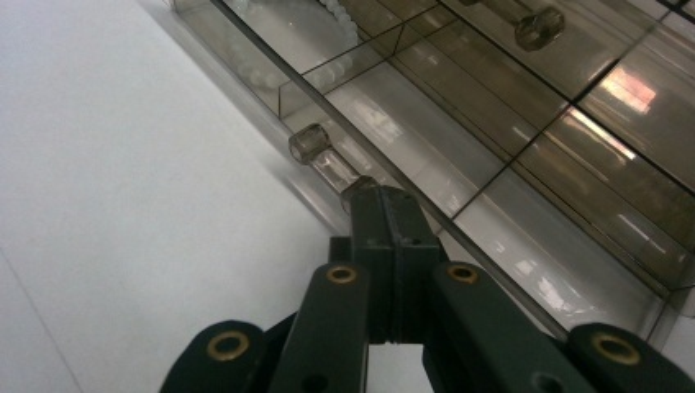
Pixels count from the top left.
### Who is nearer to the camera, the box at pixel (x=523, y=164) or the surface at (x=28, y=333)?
The surface at (x=28, y=333).

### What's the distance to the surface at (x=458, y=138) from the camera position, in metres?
0.152m.

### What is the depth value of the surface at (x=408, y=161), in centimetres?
14.1cm.

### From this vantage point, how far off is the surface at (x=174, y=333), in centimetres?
9.7cm.

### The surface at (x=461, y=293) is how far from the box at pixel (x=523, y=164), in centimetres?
10.3cm.

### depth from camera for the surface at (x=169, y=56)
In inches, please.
5.7in.

